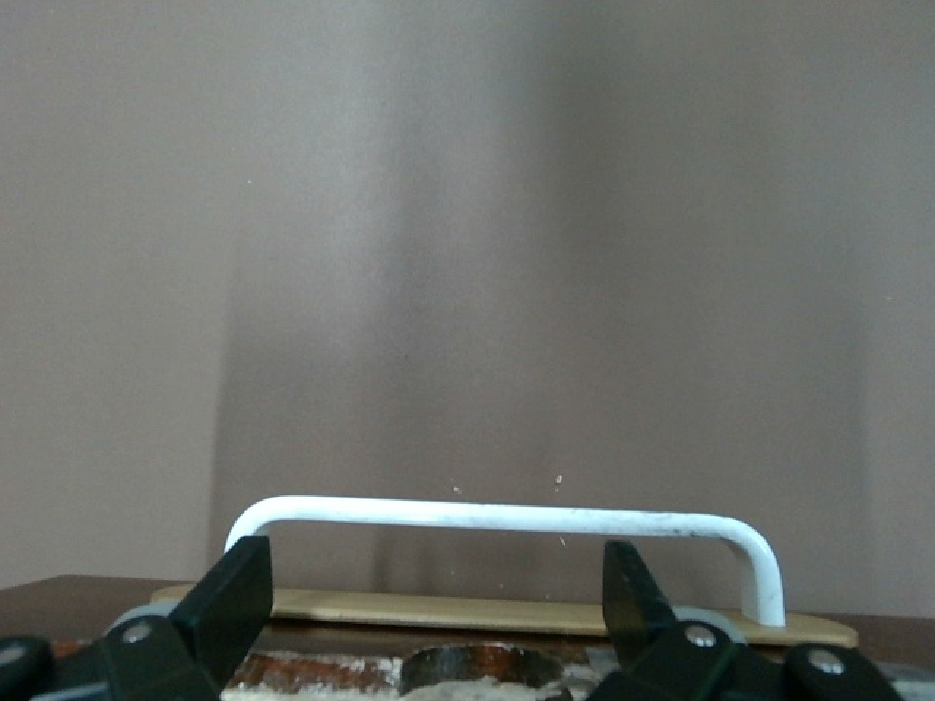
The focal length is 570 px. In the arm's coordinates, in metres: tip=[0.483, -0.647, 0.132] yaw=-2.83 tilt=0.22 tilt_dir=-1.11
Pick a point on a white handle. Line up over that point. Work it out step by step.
White handle: at (497, 514)
Spot straight below the gripper: (462, 506)
Error right in the picture ≈ 0.018 m
Error up in the picture ≈ 0.011 m
Picture right, in the arm's axes = (cos(yaw), sin(yaw)) = (cos(-2.83), sin(-2.83)) = (-0.952, -0.307)
Picture up, in the arm's axes = (-sin(yaw), cos(yaw)) = (0.307, -0.952)
Move = error right * picture right + error up * picture up = 0.018 * (-0.952, -0.307) + 0.011 * (0.307, -0.952) = (-0.014, -0.016) m
Goal = tip + move = (0.483, -0.647) + (-0.014, -0.016) = (0.469, -0.663) m
Length of the move = sqrt((-0.014)^2 + (-0.016)^2) = 0.021 m
Already lined up (within 0.02 m)? 0.021 >= 0.02, so no
